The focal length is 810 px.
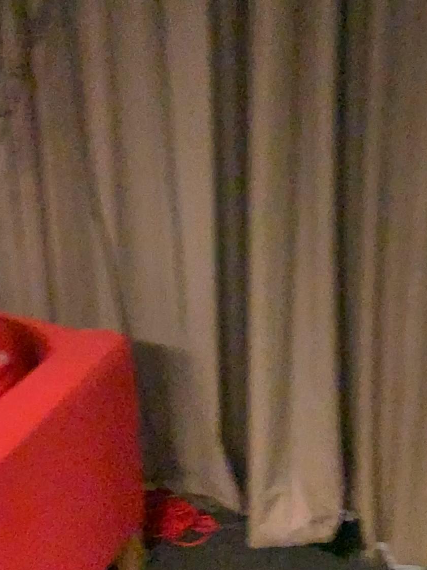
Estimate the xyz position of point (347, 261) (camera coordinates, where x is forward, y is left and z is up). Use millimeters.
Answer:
(1745, -289, 50)

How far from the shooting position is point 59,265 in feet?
6.22

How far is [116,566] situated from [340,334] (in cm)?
76

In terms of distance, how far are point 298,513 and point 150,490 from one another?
0.40 metres

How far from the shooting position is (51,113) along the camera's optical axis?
1.75 meters

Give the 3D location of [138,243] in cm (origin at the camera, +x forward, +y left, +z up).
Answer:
(185, 17, 10)

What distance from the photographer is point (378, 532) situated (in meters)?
1.93

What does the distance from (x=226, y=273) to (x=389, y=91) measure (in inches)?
22.8

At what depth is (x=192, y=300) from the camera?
1.82 metres

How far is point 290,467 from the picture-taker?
1938mm

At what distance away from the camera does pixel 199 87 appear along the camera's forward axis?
1.63 metres

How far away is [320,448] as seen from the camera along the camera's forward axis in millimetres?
1943

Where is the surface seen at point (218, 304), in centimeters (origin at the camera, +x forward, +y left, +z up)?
(189, -1, -4)

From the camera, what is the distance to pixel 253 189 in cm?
163

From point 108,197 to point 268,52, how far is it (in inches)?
20.7

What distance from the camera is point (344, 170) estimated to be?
166 centimetres
